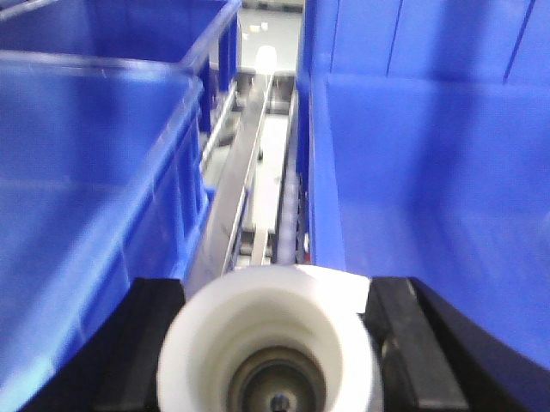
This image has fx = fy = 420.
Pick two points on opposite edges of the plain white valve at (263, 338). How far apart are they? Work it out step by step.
Real size ≈ 4.2 cm
Edges: (166, 338), (369, 338)
Size in the image = 369 - 166 = 203 px
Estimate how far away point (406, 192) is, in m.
0.523
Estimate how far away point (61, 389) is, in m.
0.073
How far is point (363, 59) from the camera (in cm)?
47.5
